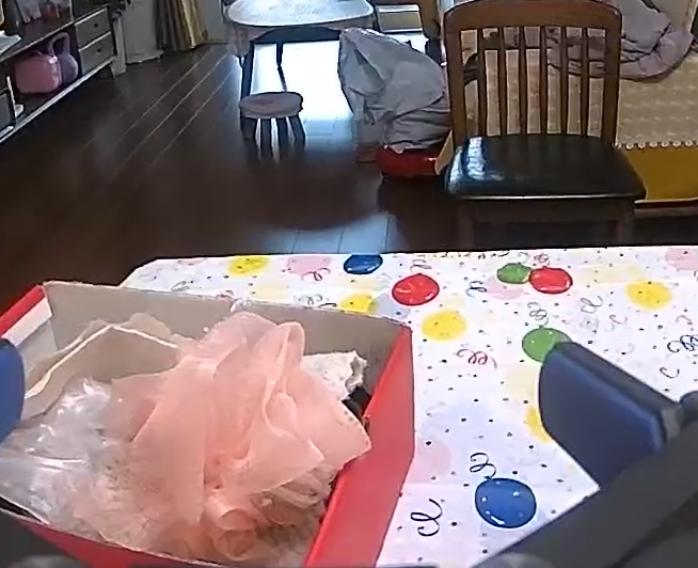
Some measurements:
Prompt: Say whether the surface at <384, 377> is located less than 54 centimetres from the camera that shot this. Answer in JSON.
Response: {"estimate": true}

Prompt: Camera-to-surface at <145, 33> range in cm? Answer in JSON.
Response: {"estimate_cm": 467.2}

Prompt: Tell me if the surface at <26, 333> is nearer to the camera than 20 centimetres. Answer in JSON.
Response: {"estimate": false}

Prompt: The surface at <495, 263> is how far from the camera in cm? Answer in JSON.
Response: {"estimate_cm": 76.1}

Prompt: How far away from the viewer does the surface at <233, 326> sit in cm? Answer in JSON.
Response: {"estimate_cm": 38.0}

